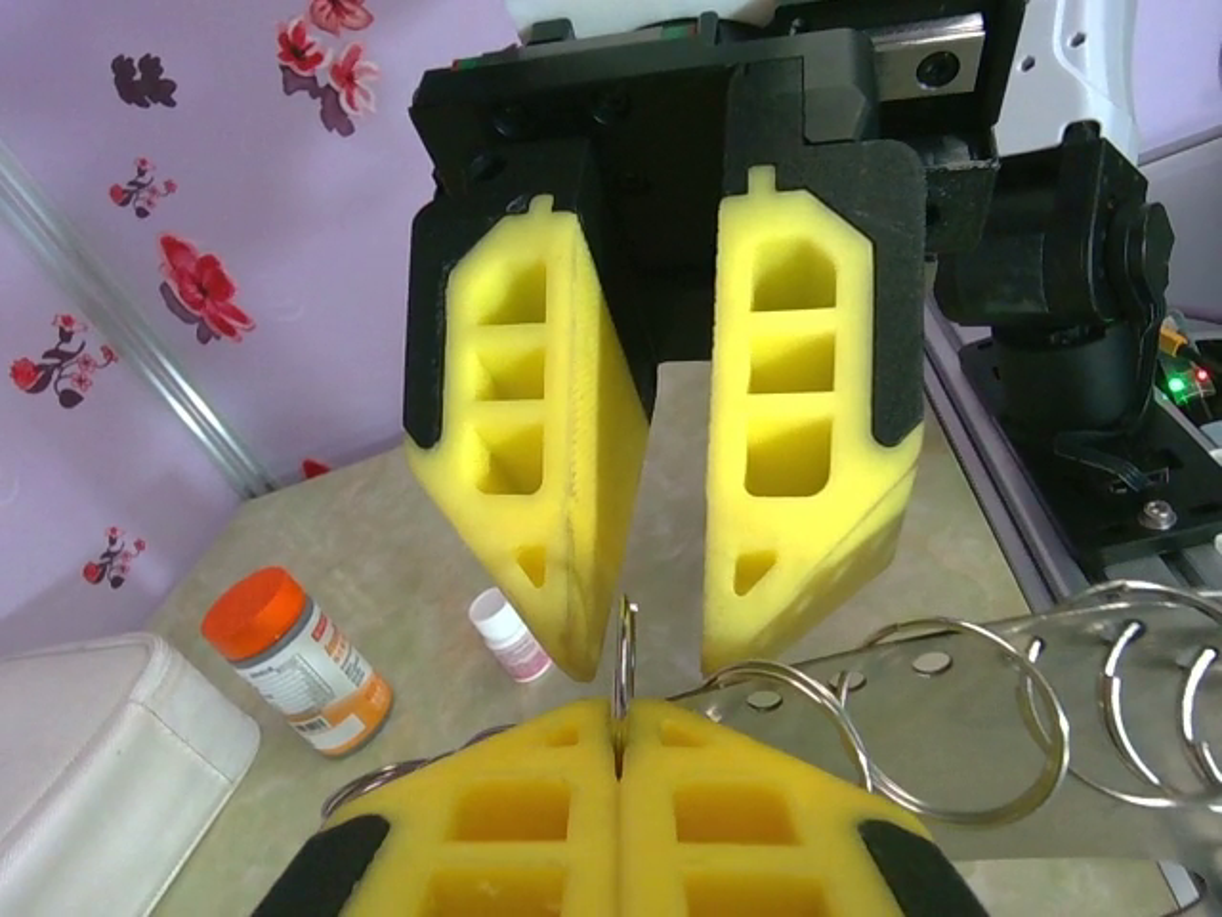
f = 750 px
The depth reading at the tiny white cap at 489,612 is 15.8 in.
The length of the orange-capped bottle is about 4.5 in.
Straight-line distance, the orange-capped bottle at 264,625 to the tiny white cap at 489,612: 4.6 in.
